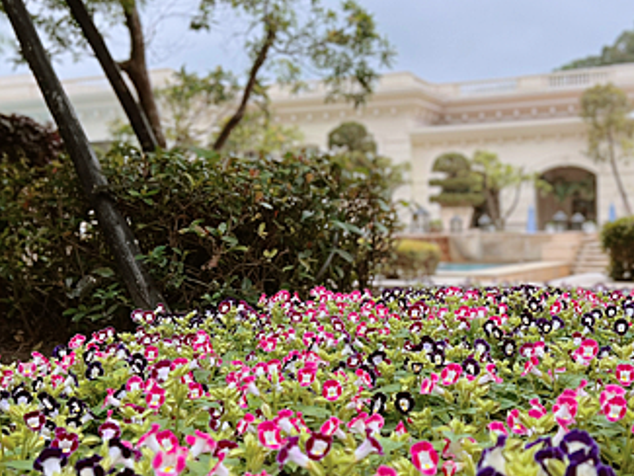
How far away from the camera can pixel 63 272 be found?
469cm

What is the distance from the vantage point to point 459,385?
201 cm

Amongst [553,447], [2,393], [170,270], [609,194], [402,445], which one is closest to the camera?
[553,447]

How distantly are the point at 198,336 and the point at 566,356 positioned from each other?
1.39m

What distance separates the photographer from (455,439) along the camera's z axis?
171 centimetres

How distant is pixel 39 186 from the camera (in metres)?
4.77

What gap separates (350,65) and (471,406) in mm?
7708

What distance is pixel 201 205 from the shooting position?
4496 millimetres

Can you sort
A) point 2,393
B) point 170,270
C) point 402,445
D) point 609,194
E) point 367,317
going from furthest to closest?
1. point 609,194
2. point 170,270
3. point 367,317
4. point 2,393
5. point 402,445

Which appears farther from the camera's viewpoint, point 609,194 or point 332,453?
point 609,194

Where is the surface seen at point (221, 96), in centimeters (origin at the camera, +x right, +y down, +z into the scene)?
(-130, -196, 1096)

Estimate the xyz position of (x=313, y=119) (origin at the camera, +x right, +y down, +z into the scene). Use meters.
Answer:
(-0.12, -4.88, 32.28)

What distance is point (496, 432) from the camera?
5.02ft

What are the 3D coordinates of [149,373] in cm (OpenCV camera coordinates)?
(-52, 42, 253)

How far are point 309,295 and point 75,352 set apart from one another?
6.32 feet

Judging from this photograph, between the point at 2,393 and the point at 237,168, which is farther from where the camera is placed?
the point at 237,168

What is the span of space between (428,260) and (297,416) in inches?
494

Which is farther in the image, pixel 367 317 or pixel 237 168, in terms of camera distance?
pixel 237 168

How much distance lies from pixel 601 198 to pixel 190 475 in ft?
92.0

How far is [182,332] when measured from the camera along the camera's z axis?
133 inches

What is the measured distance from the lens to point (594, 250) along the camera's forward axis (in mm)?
18477

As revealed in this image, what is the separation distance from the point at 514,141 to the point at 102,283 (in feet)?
86.7

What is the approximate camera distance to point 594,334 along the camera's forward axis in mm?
2876
